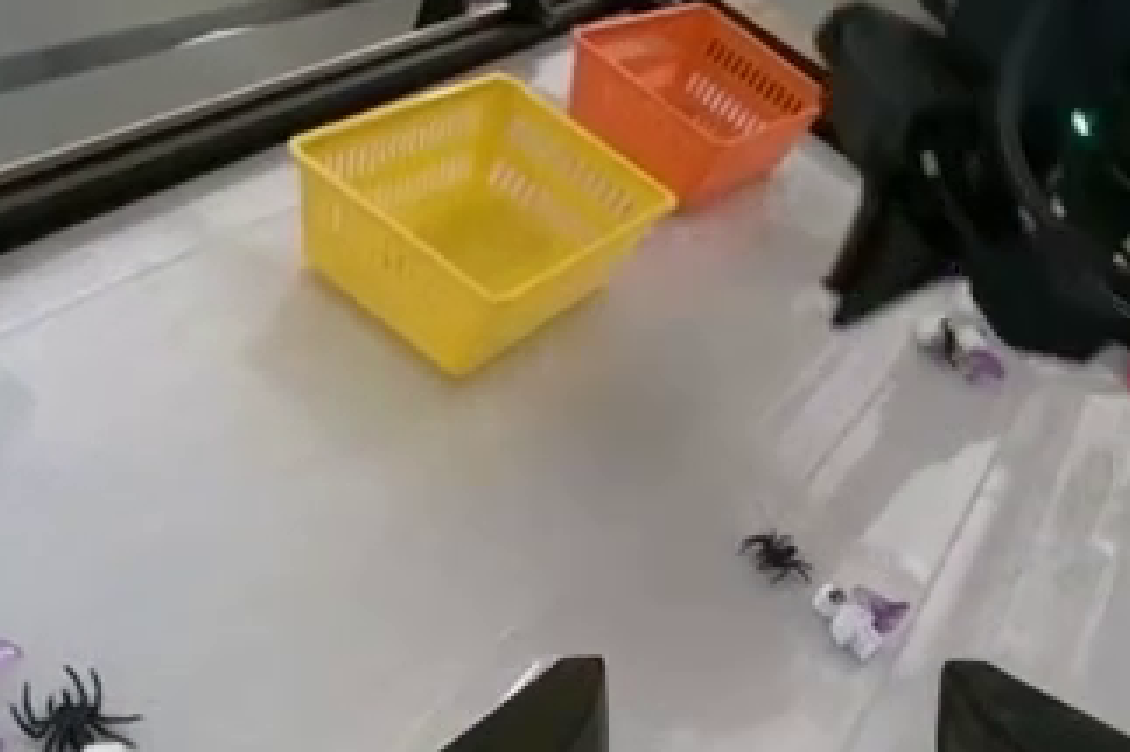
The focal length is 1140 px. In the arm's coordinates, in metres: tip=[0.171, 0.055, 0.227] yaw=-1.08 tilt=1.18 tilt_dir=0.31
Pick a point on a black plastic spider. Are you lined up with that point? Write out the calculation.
Black plastic spider: at (71, 725)
Going straight down, the gripper lands: below the picture
Error right in the picture ≈ -0.100 m
Error up in the picture ≈ 0.122 m
Picture right, in the arm's axes = (cos(yaw), sin(yaw)) = (cos(-1.08), sin(-1.08)) = (0.471, -0.882)
Picture up, in the arm's axes = (-sin(yaw), cos(yaw)) = (0.882, 0.471)
Move = error right × picture right + error up × picture up = -0.100 × (0.471, -0.882) + 0.122 × (0.882, 0.471) = (0.061, 0.146) m
New position = tip + move = (0.171, 0.055) + (0.061, 0.146) = (0.232, 0.201) m
Length of the move = √(0.061² + 0.146²) = 0.158 m
Lined up (within 0.02 m)? 0.158 ≥ 0.02, so no
